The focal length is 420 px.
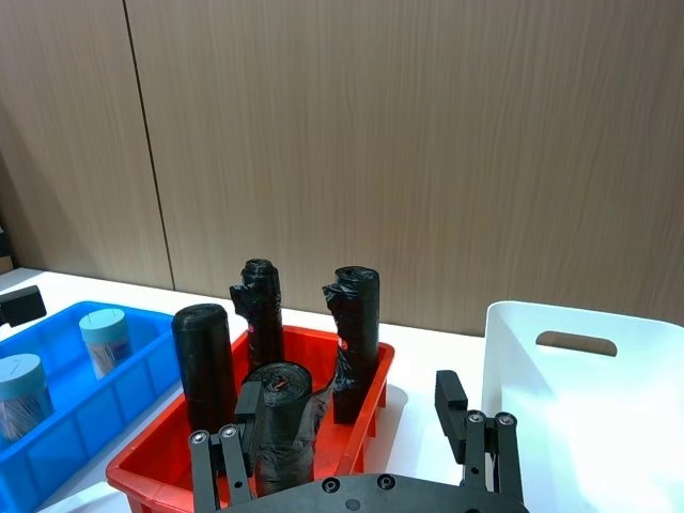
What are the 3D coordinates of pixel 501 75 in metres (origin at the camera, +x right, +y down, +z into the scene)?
(0.190, -0.214, 0.492)

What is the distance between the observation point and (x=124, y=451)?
331mm

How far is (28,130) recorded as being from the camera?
740 millimetres

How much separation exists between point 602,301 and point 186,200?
0.63 metres

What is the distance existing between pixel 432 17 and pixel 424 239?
278 mm

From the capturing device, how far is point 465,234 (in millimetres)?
574

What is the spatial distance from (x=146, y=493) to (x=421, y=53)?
523 millimetres

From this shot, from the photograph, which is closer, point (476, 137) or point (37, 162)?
point (476, 137)

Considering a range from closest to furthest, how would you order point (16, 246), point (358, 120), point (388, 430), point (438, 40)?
1. point (388, 430)
2. point (438, 40)
3. point (358, 120)
4. point (16, 246)

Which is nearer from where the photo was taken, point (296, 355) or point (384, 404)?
point (384, 404)

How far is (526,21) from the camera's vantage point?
466mm

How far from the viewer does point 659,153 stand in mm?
473

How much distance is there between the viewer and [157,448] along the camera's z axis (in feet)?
1.17

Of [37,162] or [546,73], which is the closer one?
[546,73]

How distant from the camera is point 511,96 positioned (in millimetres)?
497

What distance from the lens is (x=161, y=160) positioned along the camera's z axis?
2.226 ft

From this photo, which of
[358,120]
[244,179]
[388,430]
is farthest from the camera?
[244,179]

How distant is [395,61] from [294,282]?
359mm

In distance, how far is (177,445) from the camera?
38.1 cm

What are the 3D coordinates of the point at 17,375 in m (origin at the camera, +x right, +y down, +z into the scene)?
(-0.309, 0.114, 0.399)

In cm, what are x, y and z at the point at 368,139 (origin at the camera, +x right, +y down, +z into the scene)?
(3.8, -15.9, 56.7)

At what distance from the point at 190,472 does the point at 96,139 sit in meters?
0.57

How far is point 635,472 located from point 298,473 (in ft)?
1.09
